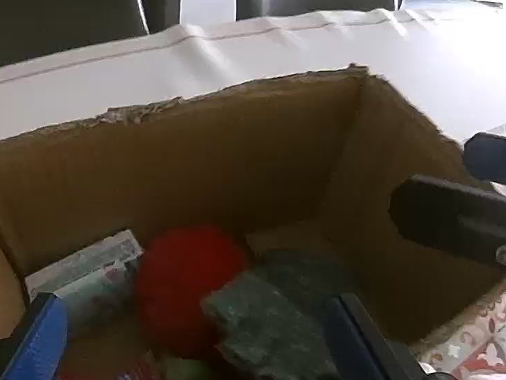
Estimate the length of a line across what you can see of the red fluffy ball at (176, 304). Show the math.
Actual span ≈ 7.7 cm
Opposite edges: (158, 349), (210, 223)
Span in pixels = sqrt((210 - 158)^2 + (349 - 223)^2) = 136 px
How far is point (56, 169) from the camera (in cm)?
19.2
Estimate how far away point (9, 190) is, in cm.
18.9
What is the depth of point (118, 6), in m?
0.485
